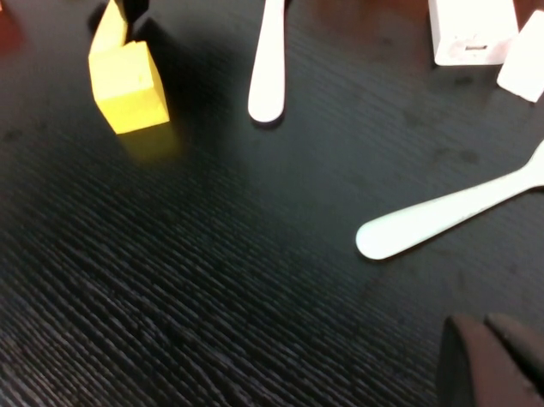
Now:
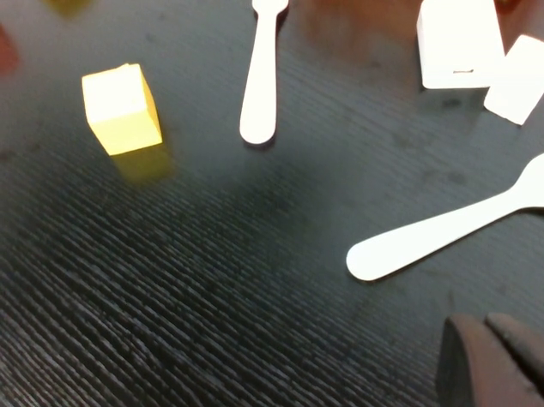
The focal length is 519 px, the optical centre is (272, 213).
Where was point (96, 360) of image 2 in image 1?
[105, 337]
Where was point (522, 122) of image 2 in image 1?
[535, 100]
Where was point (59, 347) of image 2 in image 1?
[68, 325]
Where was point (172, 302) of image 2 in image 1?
[180, 280]
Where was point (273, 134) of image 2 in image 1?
[281, 112]
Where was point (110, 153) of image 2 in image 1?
[117, 132]
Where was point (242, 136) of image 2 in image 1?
[250, 115]
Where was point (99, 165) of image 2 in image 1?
[107, 144]
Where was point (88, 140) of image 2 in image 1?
[95, 118]
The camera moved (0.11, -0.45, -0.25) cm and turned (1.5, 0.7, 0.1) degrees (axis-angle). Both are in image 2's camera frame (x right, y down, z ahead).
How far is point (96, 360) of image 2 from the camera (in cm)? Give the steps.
Same point in image 1: (105, 337)
Lens distortion: small
Without the rotation = (105, 337) rotated by (-1.5, -0.7, -0.1) degrees = (97, 352)
Shift in y = 352 - 360 = -8 px, too small to triangulate
Estimated depth ~ 28.2 cm
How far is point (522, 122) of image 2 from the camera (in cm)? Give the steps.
Same point in image 1: (535, 100)
Lens distortion: small
Without the rotation = (535, 100) rotated by (-1.5, -0.7, -0.1) degrees = (526, 114)
Shift in y = 114 - 122 = -8 px, too small to triangulate
Estimated depth ~ 33.0 cm
